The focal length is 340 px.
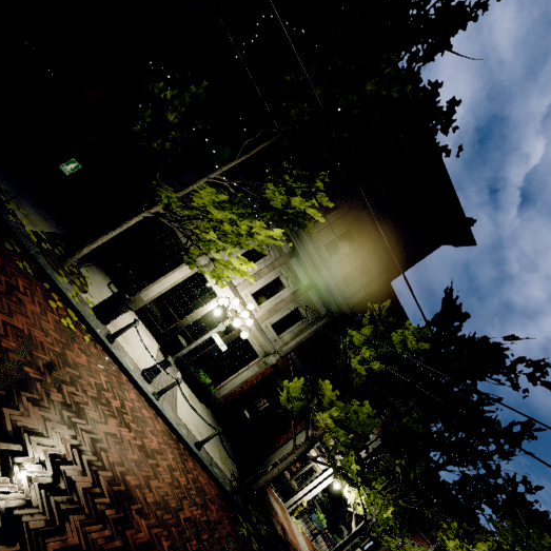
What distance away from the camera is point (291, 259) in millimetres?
14139

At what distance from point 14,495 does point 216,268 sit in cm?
601

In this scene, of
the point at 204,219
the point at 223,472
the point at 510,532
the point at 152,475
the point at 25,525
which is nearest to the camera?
the point at 25,525

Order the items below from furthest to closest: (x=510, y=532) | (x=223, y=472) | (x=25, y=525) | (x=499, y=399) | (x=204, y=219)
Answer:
(x=510, y=532), (x=499, y=399), (x=223, y=472), (x=204, y=219), (x=25, y=525)

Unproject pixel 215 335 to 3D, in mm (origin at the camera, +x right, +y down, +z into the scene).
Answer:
(-1752, 1763, 9769)

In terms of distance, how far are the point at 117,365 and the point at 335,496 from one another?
17190mm

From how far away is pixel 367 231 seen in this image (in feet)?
48.8

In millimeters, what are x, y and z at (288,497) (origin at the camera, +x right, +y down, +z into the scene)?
(628, 10788, 15714)

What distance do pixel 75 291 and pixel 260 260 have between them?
701 cm

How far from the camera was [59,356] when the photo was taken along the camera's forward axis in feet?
20.5

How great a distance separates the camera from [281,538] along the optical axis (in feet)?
38.2

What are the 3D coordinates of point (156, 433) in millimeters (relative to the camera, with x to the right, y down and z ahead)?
(-2898, 3854, 7973)

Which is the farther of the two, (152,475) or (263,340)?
(263,340)

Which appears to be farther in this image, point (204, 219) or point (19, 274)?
point (204, 219)

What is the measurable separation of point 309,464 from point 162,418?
1003 centimetres

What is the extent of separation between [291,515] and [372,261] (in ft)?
40.7

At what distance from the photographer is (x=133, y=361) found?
9.23 m

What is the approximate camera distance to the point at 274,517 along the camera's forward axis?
1255cm

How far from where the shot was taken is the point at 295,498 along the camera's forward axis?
15.7m

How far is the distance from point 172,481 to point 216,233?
5.98 m

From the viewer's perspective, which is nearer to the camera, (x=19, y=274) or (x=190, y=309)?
(x=19, y=274)

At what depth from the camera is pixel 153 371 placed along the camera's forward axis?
9.24 meters

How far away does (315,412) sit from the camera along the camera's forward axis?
1115 centimetres
